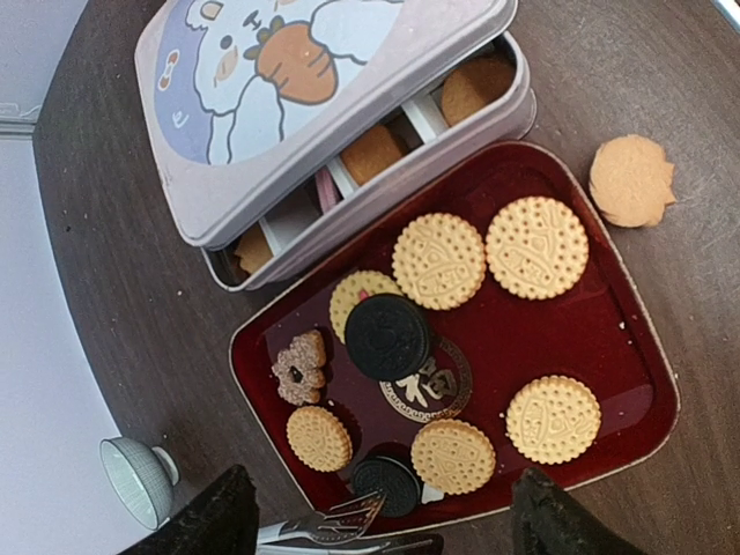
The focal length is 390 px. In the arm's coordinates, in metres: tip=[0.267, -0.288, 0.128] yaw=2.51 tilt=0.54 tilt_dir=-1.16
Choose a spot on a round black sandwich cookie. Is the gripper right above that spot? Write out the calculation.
Round black sandwich cookie: pixel (386, 332)
Where the gripper would land: (486, 360)
Error right in the picture: about -0.046 m
Error up in the picture: about 0.016 m
Picture right, in the arm's axes = (cos(yaw), sin(yaw)) = (cos(2.51), sin(2.51)) = (-0.807, 0.590)
Picture up, in the arm's axes = (-sin(yaw), cos(yaw)) = (-0.590, -0.807)
Move = error right * picture right + error up * picture up = -0.046 * (-0.807, 0.590) + 0.016 * (-0.590, -0.807) = (0.028, -0.040) m
Target = tip + move = (0.267, -0.288) + (0.028, -0.040) = (0.295, -0.328) m
Distance to move = sqrt(0.028^2 + (-0.040)^2) = 0.049 m
Lined up (within 0.02 m)? 0.049 >= 0.02, so no
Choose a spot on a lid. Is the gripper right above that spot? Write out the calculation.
Lid: pixel (258, 87)
Where the gripper would land: (486, 360)
Error right in the picture: about -0.084 m
Error up in the picture: about 0.130 m
Picture right, in the arm's axes = (cos(yaw), sin(yaw)) = (cos(2.51), sin(2.51)) = (-0.807, 0.590)
Picture up, in the arm's axes = (-sin(yaw), cos(yaw)) = (-0.590, -0.807)
Move = error right * picture right + error up * picture up = -0.084 * (-0.807, 0.590) + 0.130 * (-0.590, -0.807) = (-0.009, -0.154) m
Target = tip + move = (0.267, -0.288) + (-0.009, -0.154) = (0.258, -0.442) m
Distance to move = sqrt((-0.009)^2 + (-0.154)^2) = 0.154 m
Lined up (within 0.02 m)? 0.154 >= 0.02, so no
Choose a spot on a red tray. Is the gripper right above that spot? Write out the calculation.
Red tray: pixel (592, 334)
Where the gripper would land: (486, 360)
Error right in the picture: about 0.053 m
Error up in the picture: about 0.019 m
Picture right, in the arm's axes = (cos(yaw), sin(yaw)) = (cos(2.51), sin(2.51)) = (-0.807, 0.590)
Picture up, in the arm's axes = (-sin(yaw), cos(yaw)) = (-0.590, -0.807)
Move = error right * picture right + error up * picture up = 0.053 * (-0.807, 0.590) + 0.019 * (-0.590, -0.807) = (-0.054, 0.016) m
Target = tip + move = (0.267, -0.288) + (-0.054, 0.016) = (0.213, -0.272) m
Distance to move = sqrt((-0.054)^2 + 0.016^2) = 0.056 m
Lined up (within 0.02 m)? 0.056 >= 0.02, so no
